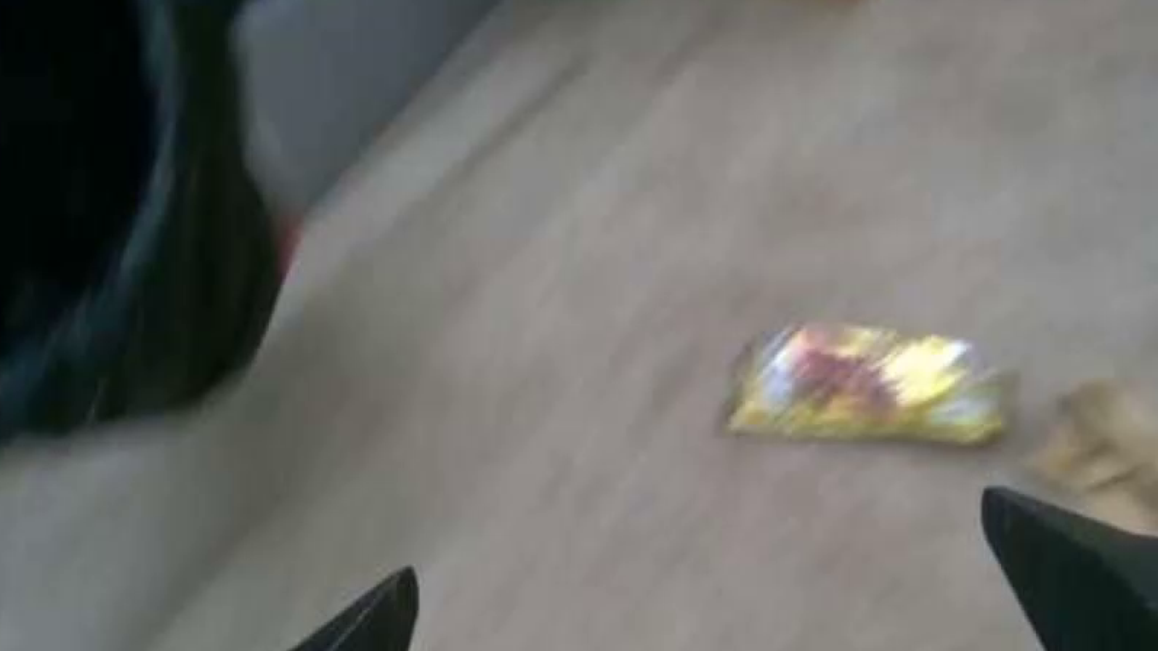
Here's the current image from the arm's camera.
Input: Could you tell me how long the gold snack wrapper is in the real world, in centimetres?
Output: 19.7 cm
